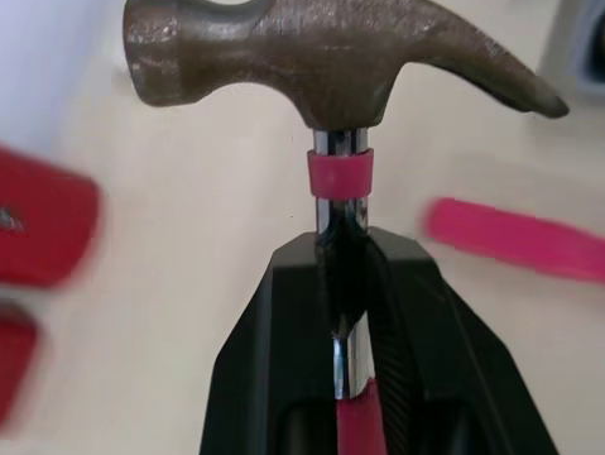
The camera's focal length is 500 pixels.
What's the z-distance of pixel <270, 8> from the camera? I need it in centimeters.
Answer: Roughly 7.5 centimeters
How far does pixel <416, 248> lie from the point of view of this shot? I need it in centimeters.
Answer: Roughly 8.8 centimeters
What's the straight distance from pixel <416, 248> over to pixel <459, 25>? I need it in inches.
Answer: Roughly 1.5 inches
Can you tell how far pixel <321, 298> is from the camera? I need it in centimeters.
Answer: Roughly 7.4 centimeters
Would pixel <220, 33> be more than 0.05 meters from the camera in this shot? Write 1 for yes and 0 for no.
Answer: 1
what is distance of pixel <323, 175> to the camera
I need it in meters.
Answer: Roughly 0.090 meters
